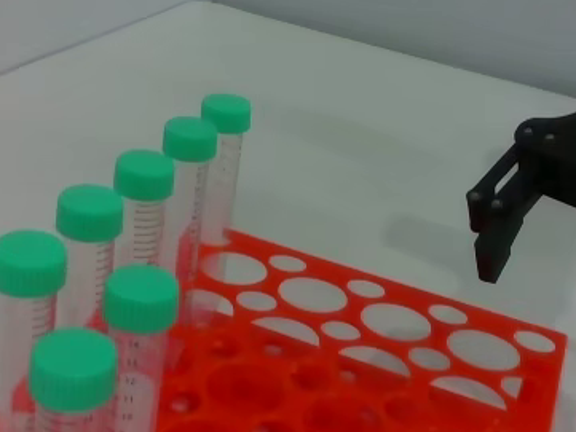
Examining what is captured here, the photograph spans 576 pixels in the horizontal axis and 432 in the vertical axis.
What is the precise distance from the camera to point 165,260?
37.4cm

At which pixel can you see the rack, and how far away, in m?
(540, 354), 0.388 m

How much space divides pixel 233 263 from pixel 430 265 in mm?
145

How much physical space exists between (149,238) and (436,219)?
298mm

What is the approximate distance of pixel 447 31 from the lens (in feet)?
2.984

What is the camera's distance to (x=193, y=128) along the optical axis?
1.217ft

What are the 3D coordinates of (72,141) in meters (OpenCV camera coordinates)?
(-0.139, -0.048, 0.626)

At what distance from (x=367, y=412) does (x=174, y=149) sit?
0.121m

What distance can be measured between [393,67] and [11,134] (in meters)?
0.372

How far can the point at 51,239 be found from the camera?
0.283 meters

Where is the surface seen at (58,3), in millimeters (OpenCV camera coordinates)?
(-175, -162, 742)

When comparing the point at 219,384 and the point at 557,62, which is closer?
the point at 219,384

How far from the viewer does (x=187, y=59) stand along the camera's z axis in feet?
2.610

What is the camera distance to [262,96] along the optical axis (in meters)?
0.749

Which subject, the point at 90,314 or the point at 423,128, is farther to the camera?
the point at 423,128

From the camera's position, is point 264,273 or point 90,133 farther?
point 90,133

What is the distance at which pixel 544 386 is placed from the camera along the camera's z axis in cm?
36.8

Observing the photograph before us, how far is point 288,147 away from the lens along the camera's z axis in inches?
26.37
